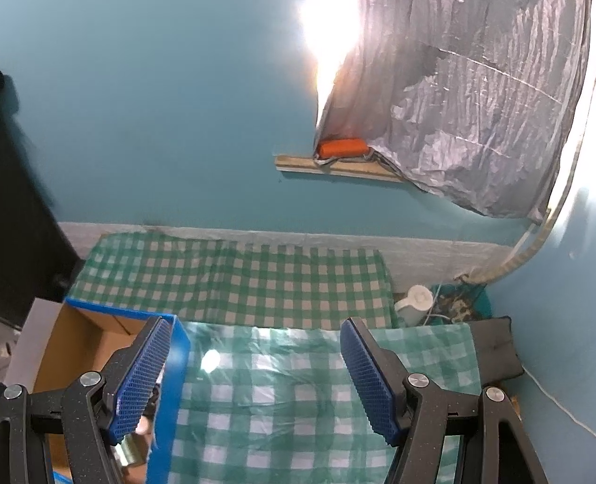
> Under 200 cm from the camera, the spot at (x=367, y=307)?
Yes.
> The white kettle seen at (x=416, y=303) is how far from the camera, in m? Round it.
About 1.08 m from the camera.
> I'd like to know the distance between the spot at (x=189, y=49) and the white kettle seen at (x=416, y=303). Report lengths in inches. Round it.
45 in
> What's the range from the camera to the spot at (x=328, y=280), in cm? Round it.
Estimated at 99 cm.
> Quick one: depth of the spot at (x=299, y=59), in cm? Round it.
Looks like 59 cm.
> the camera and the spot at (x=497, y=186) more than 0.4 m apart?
Yes.
